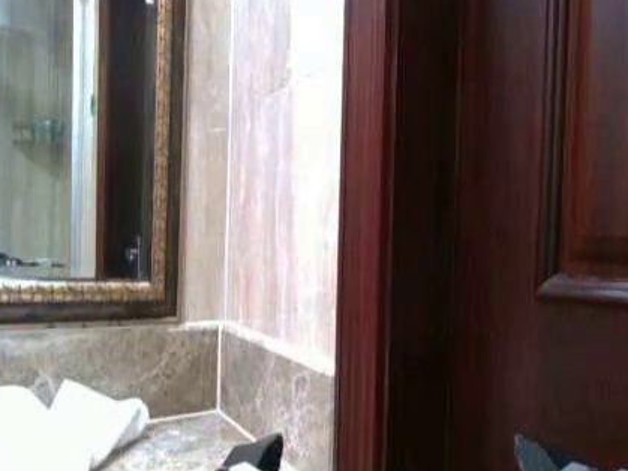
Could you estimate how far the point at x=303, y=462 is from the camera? Depth: 24.5 inches.
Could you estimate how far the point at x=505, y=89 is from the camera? Depth: 20.3 inches.
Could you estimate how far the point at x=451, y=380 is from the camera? Depth: 21.8 inches.
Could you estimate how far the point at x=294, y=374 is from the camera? Depth: 25.9 inches.
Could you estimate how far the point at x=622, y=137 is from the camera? Depth: 16.1 inches.
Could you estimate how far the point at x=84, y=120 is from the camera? Depth: 82.3 inches.
